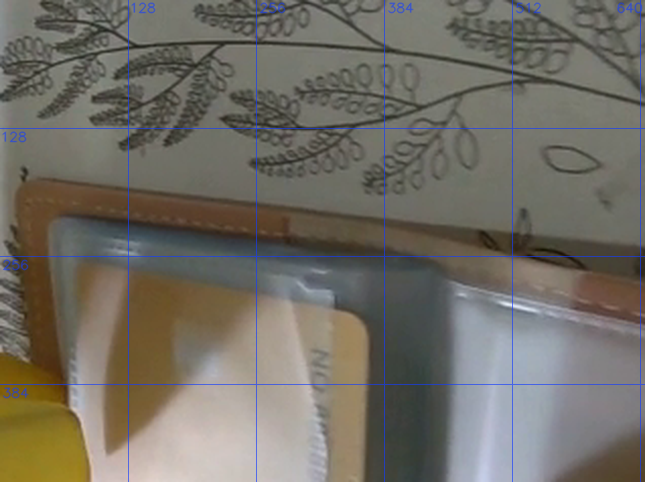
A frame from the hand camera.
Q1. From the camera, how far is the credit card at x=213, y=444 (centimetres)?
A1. Roughly 11.5 cm

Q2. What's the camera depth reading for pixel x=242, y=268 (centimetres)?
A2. Roughly 10.8 cm

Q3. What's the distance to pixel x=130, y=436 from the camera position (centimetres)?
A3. Roughly 12.6 cm

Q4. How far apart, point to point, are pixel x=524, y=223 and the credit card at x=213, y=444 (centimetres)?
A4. Roughly 5.4 cm

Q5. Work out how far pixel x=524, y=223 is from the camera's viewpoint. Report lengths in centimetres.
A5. Roughly 10.0 cm

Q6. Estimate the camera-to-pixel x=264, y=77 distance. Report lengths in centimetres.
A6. Roughly 11.4 cm

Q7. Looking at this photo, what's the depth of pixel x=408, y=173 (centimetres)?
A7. Roughly 10.6 cm

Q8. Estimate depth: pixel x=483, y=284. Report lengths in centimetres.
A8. Roughly 10.3 cm

